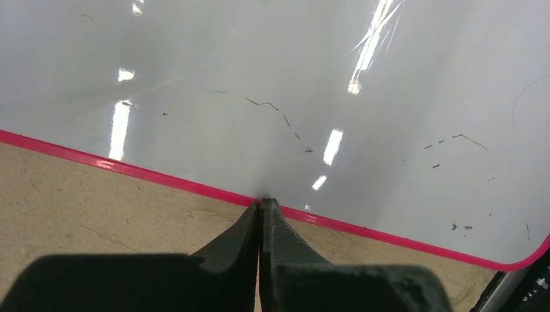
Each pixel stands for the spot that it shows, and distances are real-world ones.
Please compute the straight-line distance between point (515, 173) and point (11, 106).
26.7 centimeters

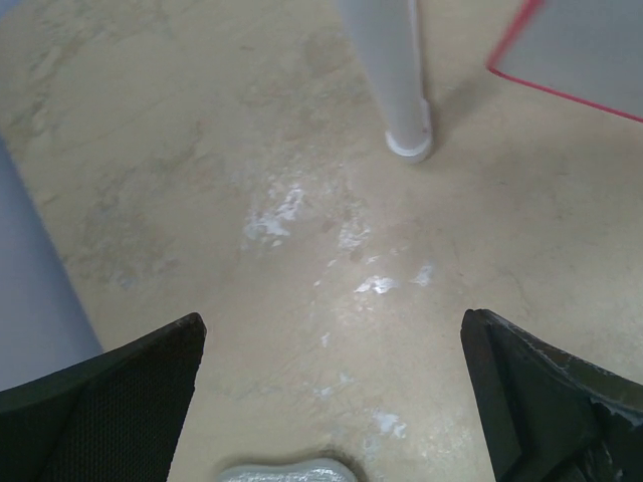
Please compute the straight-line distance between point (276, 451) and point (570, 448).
37.6 centimeters

